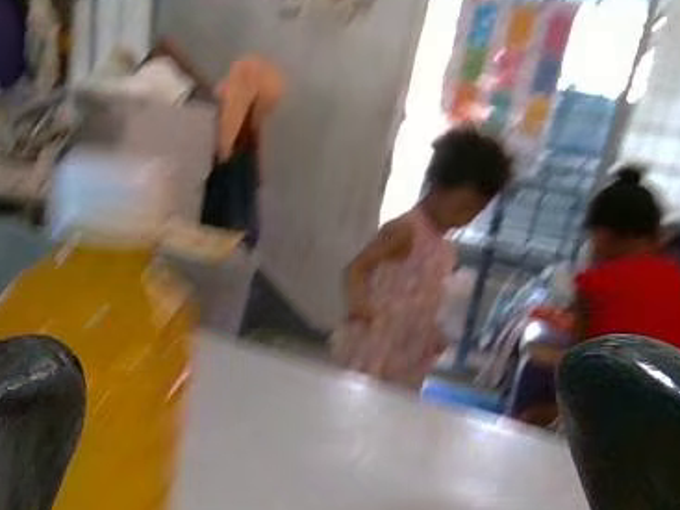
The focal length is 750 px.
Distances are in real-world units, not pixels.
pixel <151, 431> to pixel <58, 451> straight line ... 10.1 centimetres
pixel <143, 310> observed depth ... 18.4 centimetres
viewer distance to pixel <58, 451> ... 8.7 centimetres
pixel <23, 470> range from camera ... 7.4 centimetres
